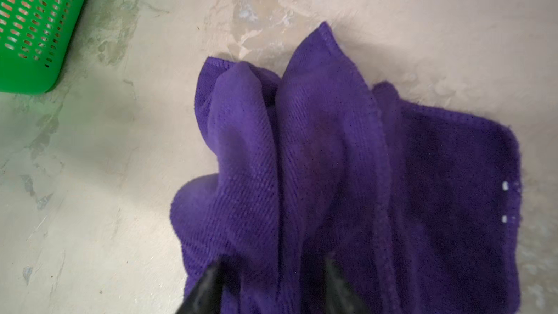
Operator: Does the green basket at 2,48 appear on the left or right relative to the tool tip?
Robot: left
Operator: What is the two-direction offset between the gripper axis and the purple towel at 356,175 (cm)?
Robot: Go 3.7 cm to the right and 3.0 cm up.
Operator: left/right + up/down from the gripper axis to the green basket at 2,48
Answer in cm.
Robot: To line the gripper up with the green basket at 2,48 in its own frame, it should move 26.4 cm to the left and 5.7 cm up.
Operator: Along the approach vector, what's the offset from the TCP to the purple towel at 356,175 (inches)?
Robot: The purple towel at 356,175 is 0.9 in ahead.
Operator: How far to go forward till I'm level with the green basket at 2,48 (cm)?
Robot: Around 19.2 cm to go.
